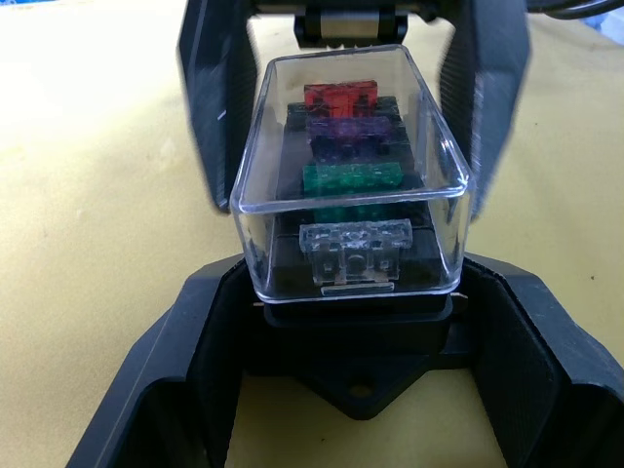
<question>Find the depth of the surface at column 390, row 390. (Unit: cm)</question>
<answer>Roughly 8.1cm from the viewpoint.</answer>
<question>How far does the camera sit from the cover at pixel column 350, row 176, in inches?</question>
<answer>Its depth is about 2.8in.</answer>
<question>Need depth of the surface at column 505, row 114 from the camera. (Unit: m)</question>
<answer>0.079m, roughly.</answer>
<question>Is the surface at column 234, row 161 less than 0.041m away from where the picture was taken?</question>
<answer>no</answer>
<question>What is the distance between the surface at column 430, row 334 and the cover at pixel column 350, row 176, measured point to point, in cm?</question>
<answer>Around 3.6cm.</answer>
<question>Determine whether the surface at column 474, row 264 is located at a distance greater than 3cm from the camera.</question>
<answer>yes</answer>
